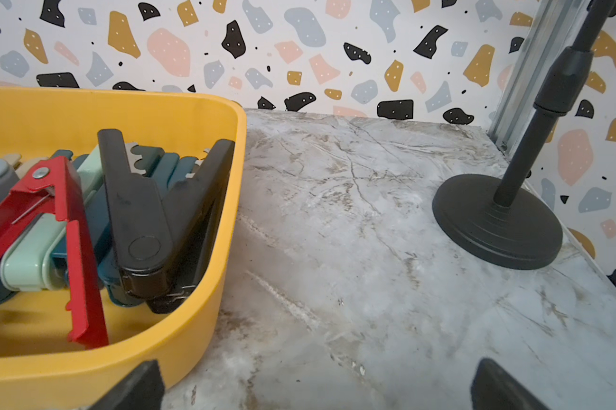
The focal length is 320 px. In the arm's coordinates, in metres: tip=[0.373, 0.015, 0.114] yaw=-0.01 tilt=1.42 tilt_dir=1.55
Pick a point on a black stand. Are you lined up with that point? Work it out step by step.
Black stand: at (494, 218)
Where the gripper would land, going straight down: below the picture
Offset right in the picture ~ 0.163 m
Offset up in the picture ~ 0.180 m
Picture right, in the arm's axes = (cos(yaw), sin(yaw)) = (cos(-0.01), sin(-0.01)) = (1.000, -0.010)
Picture up, in the arm's axes = (-sin(yaw), cos(yaw)) = (0.010, 1.000)
Move = offset right * picture right + offset up * picture up = 0.163 * (1.000, -0.010) + 0.180 * (0.010, 1.000) = (0.165, 0.178) m
Goal = tip + move = (0.373, 0.015) + (0.165, 0.178) = (0.538, 0.193) m
Length of the move = sqrt(0.165**2 + 0.178**2) = 0.243 m
Lined up (within 0.02 m)? 0.243 >= 0.02, so no
